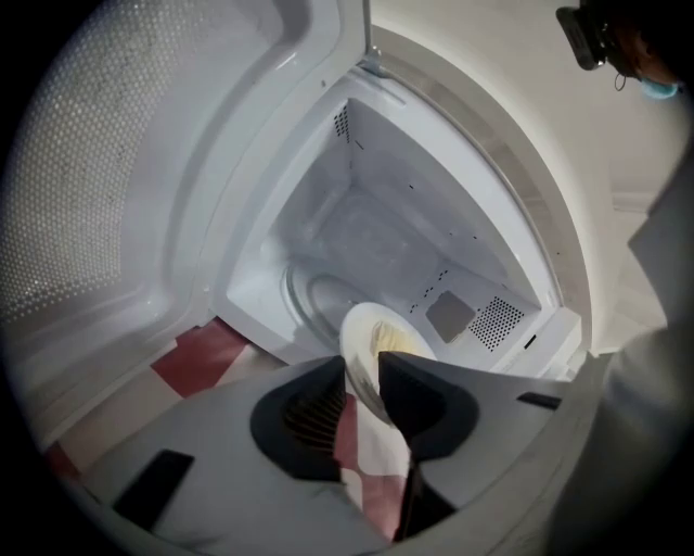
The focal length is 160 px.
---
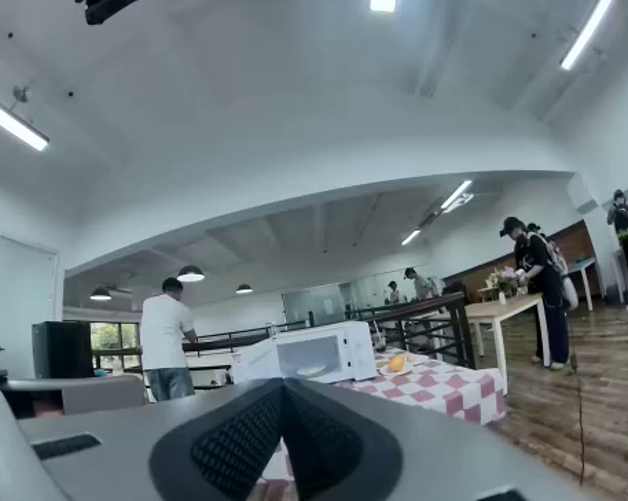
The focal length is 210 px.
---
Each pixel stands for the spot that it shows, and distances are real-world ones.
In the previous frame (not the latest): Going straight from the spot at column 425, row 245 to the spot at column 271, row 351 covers 35 cm.
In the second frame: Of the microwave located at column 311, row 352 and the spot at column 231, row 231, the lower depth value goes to the microwave located at column 311, row 352.
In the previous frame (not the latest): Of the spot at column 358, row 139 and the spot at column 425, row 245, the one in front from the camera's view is the spot at column 358, row 139.
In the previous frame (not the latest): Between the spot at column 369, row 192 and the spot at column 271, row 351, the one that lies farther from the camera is the spot at column 369, row 192.
